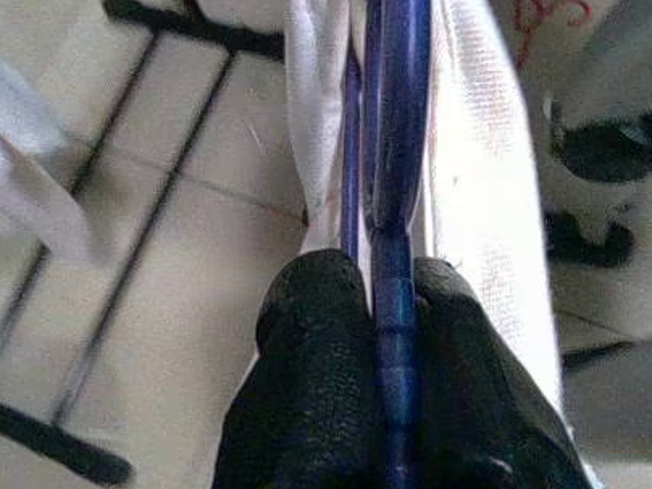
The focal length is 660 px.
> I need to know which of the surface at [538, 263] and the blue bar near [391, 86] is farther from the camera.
surface at [538, 263]
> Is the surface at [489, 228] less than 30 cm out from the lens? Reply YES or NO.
YES
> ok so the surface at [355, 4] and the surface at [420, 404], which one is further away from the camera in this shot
surface at [355, 4]
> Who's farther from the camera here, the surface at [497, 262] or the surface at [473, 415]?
surface at [497, 262]
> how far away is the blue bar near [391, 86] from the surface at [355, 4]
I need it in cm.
9.4
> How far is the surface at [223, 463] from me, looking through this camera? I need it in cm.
7.0
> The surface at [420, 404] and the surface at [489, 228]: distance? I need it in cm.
6.6
